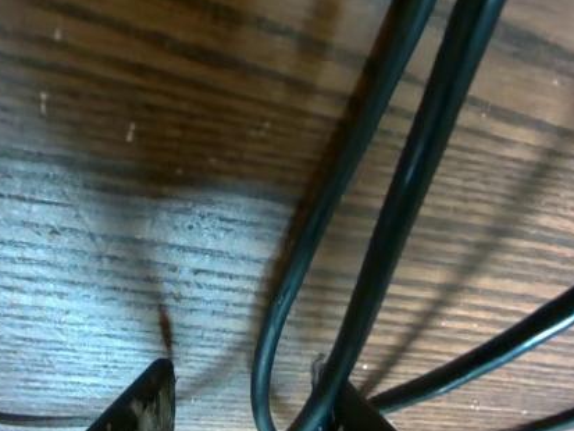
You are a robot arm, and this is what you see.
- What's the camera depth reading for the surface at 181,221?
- 7.8 cm
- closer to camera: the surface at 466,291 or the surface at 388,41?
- the surface at 388,41
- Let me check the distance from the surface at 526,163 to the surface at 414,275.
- 3.0 cm
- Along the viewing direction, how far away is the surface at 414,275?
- 9.7 cm
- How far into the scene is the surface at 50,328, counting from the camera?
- 8.6 cm
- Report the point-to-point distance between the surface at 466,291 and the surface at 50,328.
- 8.9 cm
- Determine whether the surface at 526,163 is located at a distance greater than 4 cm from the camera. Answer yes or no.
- yes
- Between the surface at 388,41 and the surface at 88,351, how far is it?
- 8.2 cm
